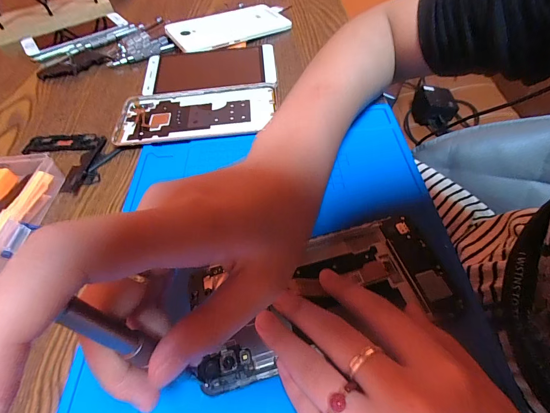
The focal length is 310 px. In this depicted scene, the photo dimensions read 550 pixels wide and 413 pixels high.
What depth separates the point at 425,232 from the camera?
20.3cm

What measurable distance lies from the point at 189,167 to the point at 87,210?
0.281ft

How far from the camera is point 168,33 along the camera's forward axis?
1.282 feet

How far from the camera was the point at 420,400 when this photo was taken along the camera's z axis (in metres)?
0.112

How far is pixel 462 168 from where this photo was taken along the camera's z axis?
524 millimetres

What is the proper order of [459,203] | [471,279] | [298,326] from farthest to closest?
[459,203]
[471,279]
[298,326]

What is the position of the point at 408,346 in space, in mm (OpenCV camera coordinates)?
(57, 60, 134)

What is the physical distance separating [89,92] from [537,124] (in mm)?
632

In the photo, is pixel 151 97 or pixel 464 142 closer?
pixel 151 97

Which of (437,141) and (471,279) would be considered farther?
(437,141)

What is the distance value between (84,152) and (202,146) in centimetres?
11.0

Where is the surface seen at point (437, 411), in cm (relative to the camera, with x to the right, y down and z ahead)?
(5.6, 7.1, 10.9)

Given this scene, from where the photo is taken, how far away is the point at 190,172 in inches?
10.33

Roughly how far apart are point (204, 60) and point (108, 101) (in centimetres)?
11.7

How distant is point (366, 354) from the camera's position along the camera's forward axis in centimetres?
12.9

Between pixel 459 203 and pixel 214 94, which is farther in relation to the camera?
pixel 459 203

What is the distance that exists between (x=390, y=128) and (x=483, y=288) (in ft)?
0.761

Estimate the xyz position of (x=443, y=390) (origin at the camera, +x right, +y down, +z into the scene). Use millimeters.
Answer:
(62, 67, 114)

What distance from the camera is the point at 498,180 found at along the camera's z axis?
0.508 meters

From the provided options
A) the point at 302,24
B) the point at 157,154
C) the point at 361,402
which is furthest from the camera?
the point at 302,24

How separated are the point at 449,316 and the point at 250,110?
0.239 m

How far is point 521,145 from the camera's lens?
19.41 inches

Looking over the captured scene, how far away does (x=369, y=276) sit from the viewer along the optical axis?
0.191 m
